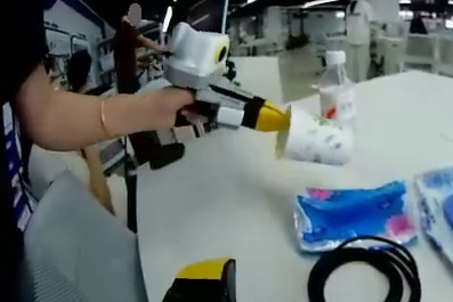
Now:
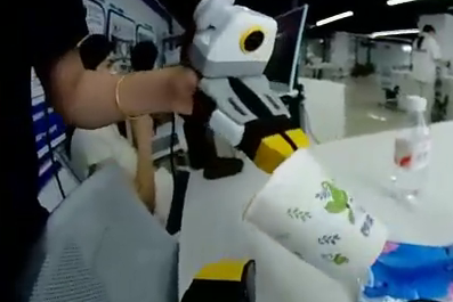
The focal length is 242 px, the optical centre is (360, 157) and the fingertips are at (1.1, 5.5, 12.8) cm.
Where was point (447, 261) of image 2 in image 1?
[380, 198]
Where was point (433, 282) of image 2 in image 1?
[369, 220]
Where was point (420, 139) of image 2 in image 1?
[342, 90]
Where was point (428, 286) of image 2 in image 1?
[365, 225]
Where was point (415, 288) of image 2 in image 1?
[353, 228]
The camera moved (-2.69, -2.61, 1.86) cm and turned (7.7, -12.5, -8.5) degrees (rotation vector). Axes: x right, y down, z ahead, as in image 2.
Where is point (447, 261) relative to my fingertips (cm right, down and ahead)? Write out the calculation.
Match in image 1: (380, 198)
Lens distortion: too large to triangulate
Estimated depth ≈ 23.4 cm
Right of the camera ≈ 9.5 cm
Down from the camera ≈ 11.3 cm
Offset = (right, down, depth) - fingertips = (9.5, 11.3, 23.4) - (1.1, 5.5, 12.8) = (8.4, 5.8, 10.6) cm
Would the fingertips close on that exact spot? no
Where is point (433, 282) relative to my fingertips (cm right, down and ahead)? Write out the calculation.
Match in image 1: (369, 220)
Lens distortion: too large to triangulate
Estimated depth ≈ 23.3 cm
Right of the camera ≈ 7.9 cm
Down from the camera ≈ 13.7 cm
Offset = (right, down, depth) - fingertips = (7.9, 13.7, 23.3) - (1.1, 5.5, 12.8) = (6.8, 8.2, 10.5) cm
Would the fingertips close on that exact spot? no
